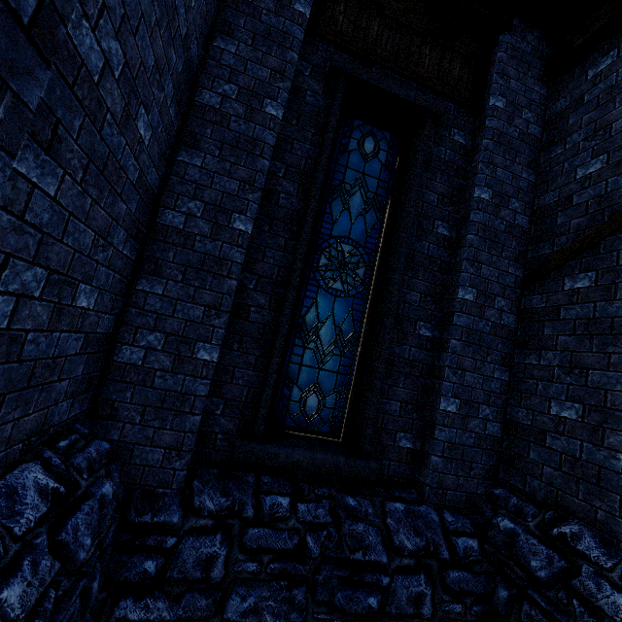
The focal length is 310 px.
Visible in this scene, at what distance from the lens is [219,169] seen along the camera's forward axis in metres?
3.52

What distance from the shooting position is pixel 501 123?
15.1 feet

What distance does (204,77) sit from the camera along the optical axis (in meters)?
3.57

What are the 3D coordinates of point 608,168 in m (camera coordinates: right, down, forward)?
(3.63, -1.74, 3.79)

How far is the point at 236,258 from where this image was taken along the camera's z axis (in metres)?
3.48

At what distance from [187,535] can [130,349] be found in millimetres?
1880

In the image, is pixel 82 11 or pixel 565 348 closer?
pixel 82 11

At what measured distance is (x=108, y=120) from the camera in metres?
2.15

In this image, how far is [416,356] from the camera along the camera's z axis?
425 centimetres

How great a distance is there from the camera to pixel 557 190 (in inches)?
173

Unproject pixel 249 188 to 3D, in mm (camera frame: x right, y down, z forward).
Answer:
(-711, -1417, 3584)

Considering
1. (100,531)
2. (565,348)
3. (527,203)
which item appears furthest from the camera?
(527,203)

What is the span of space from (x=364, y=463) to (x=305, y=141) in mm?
4163

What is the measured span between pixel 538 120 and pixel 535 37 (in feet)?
4.56

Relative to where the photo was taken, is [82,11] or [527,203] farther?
[527,203]

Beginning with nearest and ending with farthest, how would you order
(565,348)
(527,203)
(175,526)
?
1. (175,526)
2. (565,348)
3. (527,203)

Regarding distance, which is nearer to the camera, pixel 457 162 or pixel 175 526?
pixel 175 526

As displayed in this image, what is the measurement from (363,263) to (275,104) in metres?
2.29

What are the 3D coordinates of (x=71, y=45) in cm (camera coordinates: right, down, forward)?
(-126, -140, 164)

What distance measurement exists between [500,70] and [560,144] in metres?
1.43

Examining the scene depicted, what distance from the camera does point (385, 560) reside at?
10.7ft

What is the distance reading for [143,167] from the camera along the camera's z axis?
9.56 ft

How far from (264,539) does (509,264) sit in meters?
4.59
